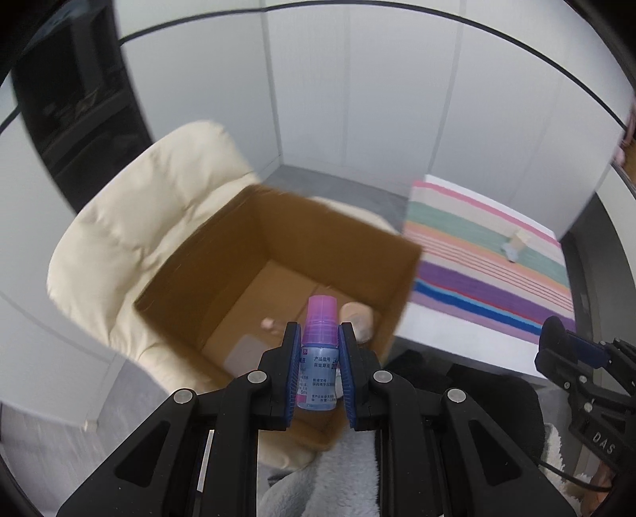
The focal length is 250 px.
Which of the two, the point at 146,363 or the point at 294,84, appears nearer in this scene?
the point at 146,363

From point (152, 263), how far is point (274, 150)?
1.165 metres

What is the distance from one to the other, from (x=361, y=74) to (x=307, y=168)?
697mm

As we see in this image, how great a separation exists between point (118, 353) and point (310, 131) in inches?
57.22

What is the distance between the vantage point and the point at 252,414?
0.064m

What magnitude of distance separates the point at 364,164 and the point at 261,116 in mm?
615

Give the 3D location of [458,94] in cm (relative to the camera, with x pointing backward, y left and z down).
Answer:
(-68.5, -58.7, -72.2)

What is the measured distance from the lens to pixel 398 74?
0.742 metres

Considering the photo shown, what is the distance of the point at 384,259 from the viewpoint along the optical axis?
35.6cm

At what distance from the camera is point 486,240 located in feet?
1.719

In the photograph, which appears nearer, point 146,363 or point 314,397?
point 314,397

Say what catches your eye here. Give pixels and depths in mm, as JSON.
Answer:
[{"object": "cream chair", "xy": [131, 223], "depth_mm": 354}, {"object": "small eye-drop bottle", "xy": [318, 358], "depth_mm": 112}, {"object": "open cardboard box", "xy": [278, 223], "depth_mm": 423}]

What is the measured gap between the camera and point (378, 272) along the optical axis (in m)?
0.387

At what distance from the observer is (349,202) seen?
124.5cm

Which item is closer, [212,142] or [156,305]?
[156,305]

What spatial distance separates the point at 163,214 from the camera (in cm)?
41.1

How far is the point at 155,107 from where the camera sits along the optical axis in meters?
0.558

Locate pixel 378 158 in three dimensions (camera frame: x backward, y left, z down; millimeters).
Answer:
(-1151, -323, -578)
